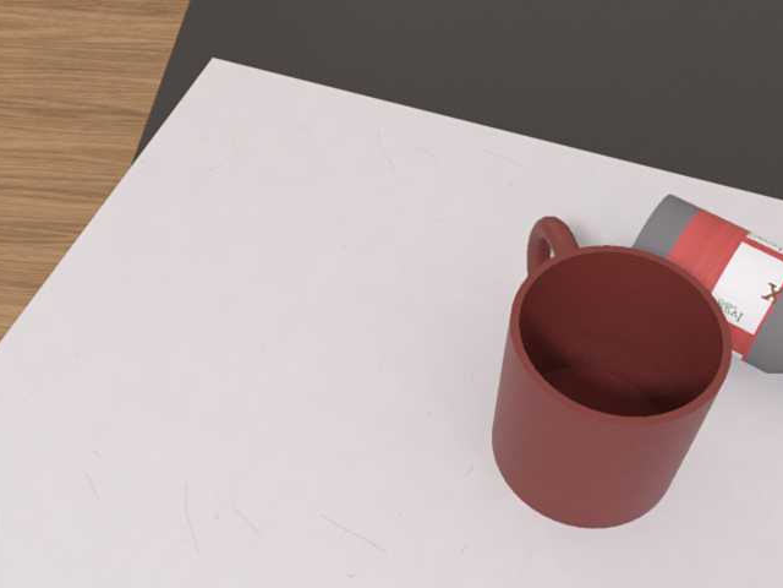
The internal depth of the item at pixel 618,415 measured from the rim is 0.076 meters.
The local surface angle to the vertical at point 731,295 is 42 degrees.
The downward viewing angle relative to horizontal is 52 degrees.
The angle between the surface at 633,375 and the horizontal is 89 degrees.
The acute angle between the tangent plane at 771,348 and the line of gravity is 13 degrees.
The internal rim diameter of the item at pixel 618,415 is 0.069 meters.
